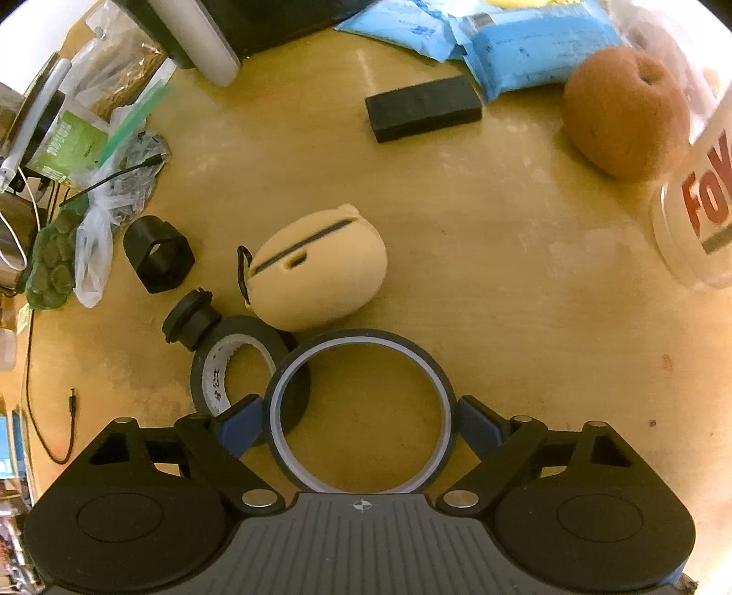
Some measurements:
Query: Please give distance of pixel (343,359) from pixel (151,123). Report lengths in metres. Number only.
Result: 0.341
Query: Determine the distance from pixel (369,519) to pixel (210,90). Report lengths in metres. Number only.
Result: 0.364
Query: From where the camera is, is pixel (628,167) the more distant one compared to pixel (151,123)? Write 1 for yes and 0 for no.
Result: 0
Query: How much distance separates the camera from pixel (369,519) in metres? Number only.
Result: 0.051
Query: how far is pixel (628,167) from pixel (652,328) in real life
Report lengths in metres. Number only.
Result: 0.087
